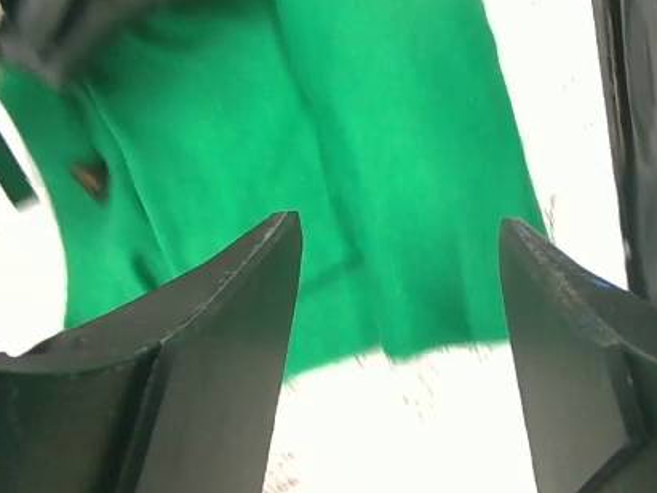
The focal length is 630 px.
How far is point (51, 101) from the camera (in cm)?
24.8
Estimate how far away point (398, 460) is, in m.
0.259
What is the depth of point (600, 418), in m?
0.075
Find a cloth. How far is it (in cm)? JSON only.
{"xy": [331, 92], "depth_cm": 24.0}
